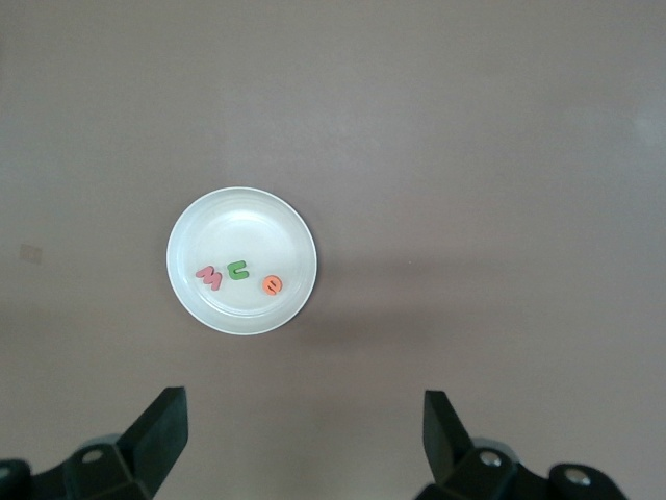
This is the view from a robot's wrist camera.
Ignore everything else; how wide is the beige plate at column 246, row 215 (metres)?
0.198
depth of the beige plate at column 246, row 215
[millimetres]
542
